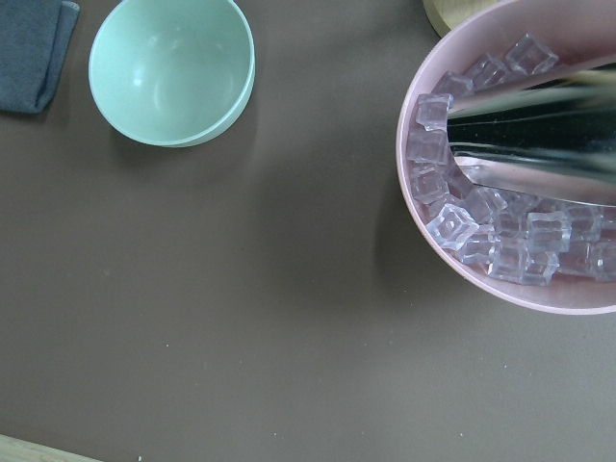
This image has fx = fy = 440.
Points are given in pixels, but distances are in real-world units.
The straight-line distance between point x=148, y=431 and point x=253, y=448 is 91 mm.
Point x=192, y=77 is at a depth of 394 mm.
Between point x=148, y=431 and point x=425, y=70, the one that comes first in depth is point x=425, y=70.
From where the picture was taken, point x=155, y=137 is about 368 mm away.
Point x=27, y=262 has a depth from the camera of 404 mm.
